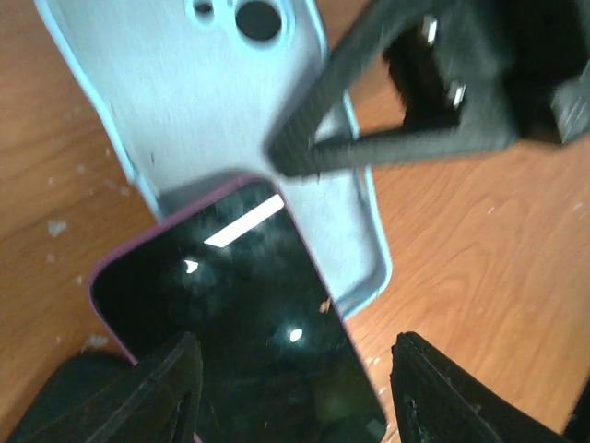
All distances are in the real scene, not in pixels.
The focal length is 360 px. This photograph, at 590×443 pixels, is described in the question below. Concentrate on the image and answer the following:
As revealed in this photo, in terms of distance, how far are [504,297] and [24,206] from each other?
0.898ft

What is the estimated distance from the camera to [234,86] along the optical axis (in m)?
0.120

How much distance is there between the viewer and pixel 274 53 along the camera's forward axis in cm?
12.1

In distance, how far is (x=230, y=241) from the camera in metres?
0.116

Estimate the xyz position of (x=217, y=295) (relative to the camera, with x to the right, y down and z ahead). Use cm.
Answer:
(-2.4, 2.4, 11.8)

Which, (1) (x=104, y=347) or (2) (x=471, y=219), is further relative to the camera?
(2) (x=471, y=219)

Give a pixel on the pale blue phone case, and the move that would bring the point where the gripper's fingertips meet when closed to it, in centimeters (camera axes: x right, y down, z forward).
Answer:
[231, 119], offset (-2.2, -7.0, 2.7)

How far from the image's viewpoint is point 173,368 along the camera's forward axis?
2.97 inches

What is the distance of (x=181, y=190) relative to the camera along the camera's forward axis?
124 mm

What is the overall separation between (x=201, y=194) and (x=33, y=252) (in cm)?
6.8

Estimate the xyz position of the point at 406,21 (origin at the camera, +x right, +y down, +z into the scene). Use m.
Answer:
(0.034, -0.060, 0.107)

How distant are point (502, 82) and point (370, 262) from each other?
0.078m

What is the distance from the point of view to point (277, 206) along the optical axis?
0.395ft

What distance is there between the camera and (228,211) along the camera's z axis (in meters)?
0.115

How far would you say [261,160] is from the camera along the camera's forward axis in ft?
0.422

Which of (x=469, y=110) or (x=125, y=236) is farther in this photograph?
(x=125, y=236)

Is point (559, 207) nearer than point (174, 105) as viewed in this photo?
No

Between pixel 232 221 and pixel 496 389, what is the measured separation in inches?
8.44
